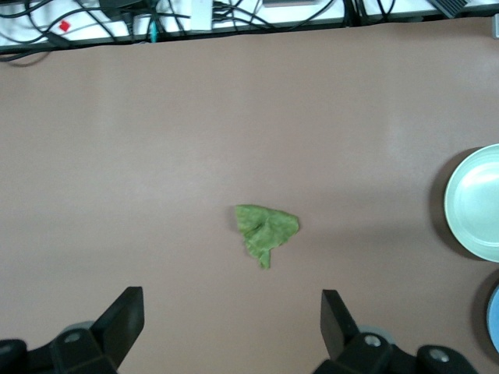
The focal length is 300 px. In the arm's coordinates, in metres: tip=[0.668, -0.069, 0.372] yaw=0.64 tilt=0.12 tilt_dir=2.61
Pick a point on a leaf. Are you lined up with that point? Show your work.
Leaf: at (266, 227)
Where the gripper would land: (256, 231)
Gap right in the image ≈ 0.016 m
Gap up in the image ≈ 0.007 m
Image right, in the arm's axes = (cos(yaw), sin(yaw)) = (cos(0.64), sin(0.64)) = (0.802, 0.597)
Image up, in the arm's axes = (-sin(yaw), cos(yaw)) = (-0.597, 0.802)
Move = gap right × image right + gap up × image up = 0.016 × (0.802, 0.597) + 0.007 × (-0.597, 0.802) = (0.009, 0.015) m
Target = tip + move = (0.668, -0.069) + (0.009, 0.015) = (0.677, -0.054) m
Length of the move = √(0.009² + 0.015²) = 0.017 m
Lined up (within 0.02 m)? 0.017 < 0.02, so yes
